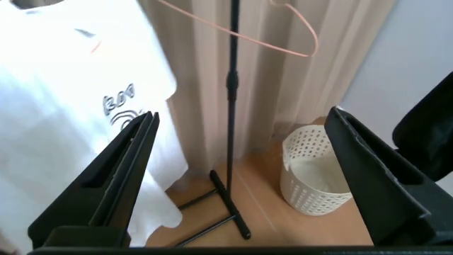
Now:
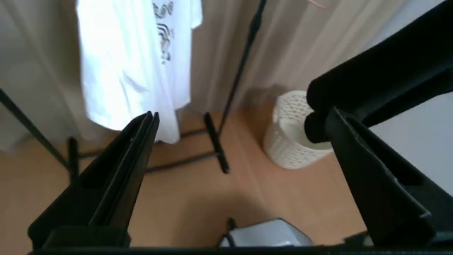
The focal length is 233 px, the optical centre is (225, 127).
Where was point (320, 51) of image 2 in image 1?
[316, 78]
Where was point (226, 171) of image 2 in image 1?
[247, 236]
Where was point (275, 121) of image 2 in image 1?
[288, 169]
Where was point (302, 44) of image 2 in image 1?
[294, 78]
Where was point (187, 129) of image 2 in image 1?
[196, 195]
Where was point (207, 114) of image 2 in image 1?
[212, 172]
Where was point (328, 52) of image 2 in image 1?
[324, 77]
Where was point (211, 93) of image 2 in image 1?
[211, 150]
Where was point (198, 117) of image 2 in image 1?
[204, 177]
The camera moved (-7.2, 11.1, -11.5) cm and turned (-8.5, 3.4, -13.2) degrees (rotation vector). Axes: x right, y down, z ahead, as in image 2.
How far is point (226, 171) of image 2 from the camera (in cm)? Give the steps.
Match in image 1: (247, 236)
Lens distortion: small
With the camera's turn undone = (247, 236) rotated by (8.5, -3.4, 13.2) degrees = (212, 197)
Disparity in y = 197 − 171 = 26 px
Pixels from centre = 197 − 127 = 70 px
Depth = (focal length × move down − pixels from centre × move ahead) ÷ disparity = (233 × 11.1 − 70 × (-11.5)) ÷ 26 = (2586.3 − (-805)) ÷ 26 = 3391.3 ÷ 26 = 130.4 cm
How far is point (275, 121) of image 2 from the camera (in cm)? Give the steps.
Match in image 1: (288, 169)
Lens distortion: small
With the camera's turn undone = (288, 169) rotated by (8.5, -3.4, 13.2) degrees = (265, 145)
Disparity in y = 145 − 121 = 24 px
Pixels from centre = 145 − 127 = 18 px
Depth = (focal length × move down − pixels from centre × move ahead) ÷ disparity = (233 × 11.1 − 18 × (-11.5)) ÷ 24 = (2586.3 − (-207)) ÷ 24 = 2793.3 ÷ 24 = 116.4 cm
